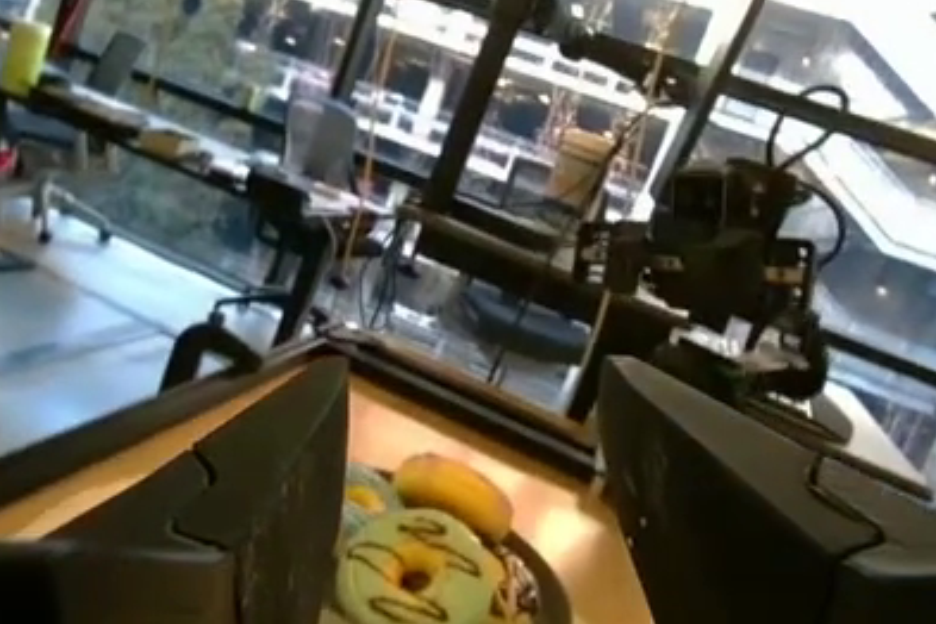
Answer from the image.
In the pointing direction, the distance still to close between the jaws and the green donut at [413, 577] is 23.8 cm.
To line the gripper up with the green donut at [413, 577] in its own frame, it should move 0.2 cm to the right and 26.0 cm down.
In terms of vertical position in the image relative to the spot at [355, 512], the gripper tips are further up.
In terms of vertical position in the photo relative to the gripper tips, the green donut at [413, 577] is further down.
